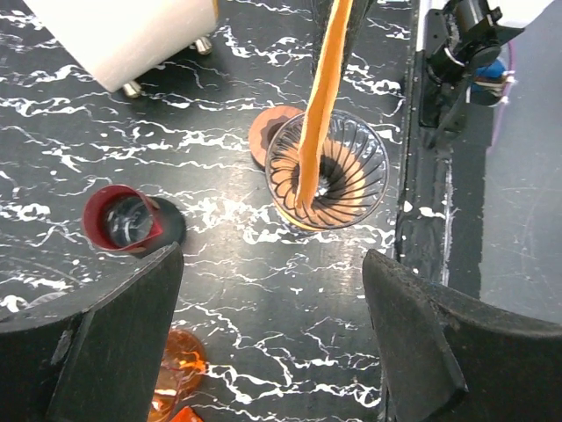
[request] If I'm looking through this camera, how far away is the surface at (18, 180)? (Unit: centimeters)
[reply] Around 49.7 centimeters
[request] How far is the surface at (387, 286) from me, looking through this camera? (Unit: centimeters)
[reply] Around 11.5 centimeters
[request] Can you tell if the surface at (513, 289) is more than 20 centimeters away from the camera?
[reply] Yep
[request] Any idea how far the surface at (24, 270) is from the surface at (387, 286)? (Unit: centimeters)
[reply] Around 53.6 centimeters
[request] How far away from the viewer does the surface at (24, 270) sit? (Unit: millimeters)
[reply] Around 479 millimeters
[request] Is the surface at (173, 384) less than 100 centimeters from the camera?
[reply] Yep
